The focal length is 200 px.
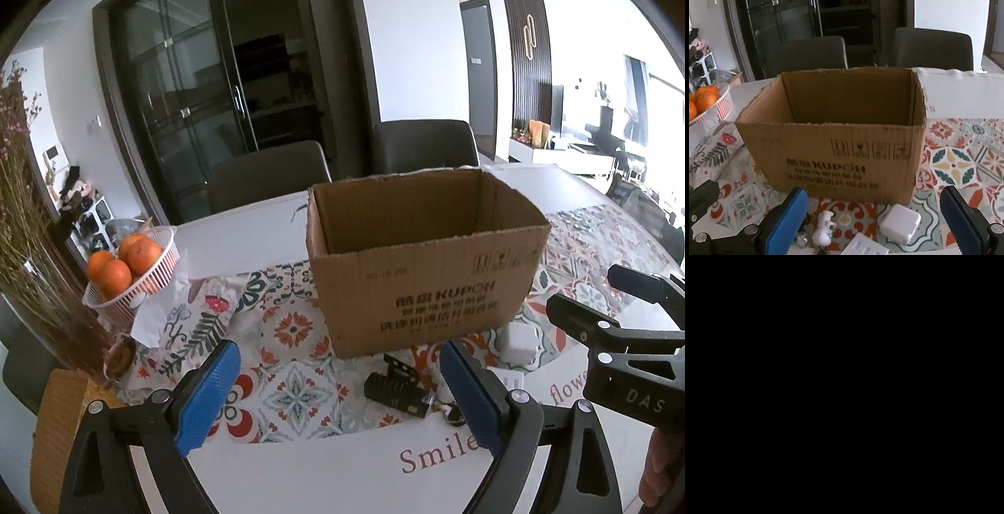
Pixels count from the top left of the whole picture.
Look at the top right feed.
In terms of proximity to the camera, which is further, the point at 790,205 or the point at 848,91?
the point at 848,91

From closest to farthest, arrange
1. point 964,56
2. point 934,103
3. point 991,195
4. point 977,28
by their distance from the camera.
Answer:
point 991,195 < point 934,103 < point 964,56 < point 977,28

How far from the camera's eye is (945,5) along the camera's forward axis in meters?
1.073

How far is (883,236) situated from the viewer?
23.3cm

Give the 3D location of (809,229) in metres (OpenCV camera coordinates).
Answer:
(-0.058, 0.147, 0.255)

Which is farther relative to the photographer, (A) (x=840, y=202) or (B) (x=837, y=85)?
(B) (x=837, y=85)

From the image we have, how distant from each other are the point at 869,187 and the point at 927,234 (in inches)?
4.20

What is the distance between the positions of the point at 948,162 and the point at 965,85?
342 mm

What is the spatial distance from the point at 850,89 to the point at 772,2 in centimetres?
155.9

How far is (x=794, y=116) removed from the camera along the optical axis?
1.255ft

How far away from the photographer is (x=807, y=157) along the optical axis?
22.9 centimetres

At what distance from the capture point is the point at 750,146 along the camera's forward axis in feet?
0.806

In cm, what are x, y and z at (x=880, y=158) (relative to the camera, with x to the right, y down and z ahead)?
(3.5, 3.3, 20.5)

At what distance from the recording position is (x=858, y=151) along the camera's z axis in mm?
205

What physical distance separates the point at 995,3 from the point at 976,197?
3.827 metres

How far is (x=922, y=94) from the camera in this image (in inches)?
8.22

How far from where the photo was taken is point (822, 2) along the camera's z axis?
143.7 centimetres
